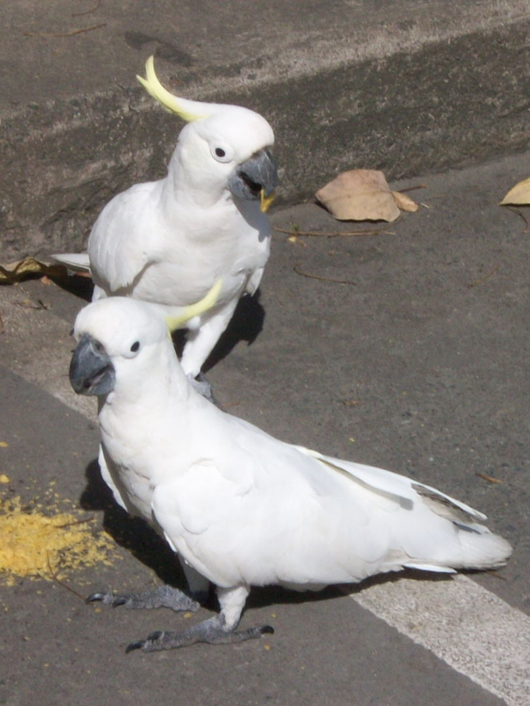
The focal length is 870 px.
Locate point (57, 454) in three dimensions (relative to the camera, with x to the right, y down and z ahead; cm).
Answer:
(-70, 34, 292)

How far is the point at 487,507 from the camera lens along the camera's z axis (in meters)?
2.85

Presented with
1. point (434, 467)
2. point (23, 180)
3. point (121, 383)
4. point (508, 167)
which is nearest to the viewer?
point (121, 383)

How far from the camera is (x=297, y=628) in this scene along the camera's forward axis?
2.44 meters

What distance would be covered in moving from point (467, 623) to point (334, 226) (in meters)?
2.30

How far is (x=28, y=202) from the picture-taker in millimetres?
3627

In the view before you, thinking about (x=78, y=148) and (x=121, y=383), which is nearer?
(x=121, y=383)

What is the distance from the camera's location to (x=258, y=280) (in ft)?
10.8

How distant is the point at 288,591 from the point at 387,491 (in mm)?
439

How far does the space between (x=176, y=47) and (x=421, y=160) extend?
1441 mm

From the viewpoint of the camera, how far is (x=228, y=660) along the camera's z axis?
92.0 inches

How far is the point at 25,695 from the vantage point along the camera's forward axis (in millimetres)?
2158

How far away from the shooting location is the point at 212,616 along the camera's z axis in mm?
2498

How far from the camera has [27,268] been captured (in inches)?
144

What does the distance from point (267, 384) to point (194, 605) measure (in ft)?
3.59

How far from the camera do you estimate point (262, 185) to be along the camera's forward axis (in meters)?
2.83

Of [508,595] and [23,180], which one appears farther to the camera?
[23,180]

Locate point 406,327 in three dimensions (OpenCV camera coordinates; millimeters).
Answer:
(605, -108, 3705)

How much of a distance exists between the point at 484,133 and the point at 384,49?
84 centimetres

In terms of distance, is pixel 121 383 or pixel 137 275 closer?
pixel 121 383

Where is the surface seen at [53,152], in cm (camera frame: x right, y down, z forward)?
(-87, -83, 358)

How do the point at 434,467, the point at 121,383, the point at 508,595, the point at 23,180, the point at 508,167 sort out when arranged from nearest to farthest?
the point at 121,383
the point at 508,595
the point at 434,467
the point at 23,180
the point at 508,167

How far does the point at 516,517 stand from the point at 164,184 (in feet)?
5.41
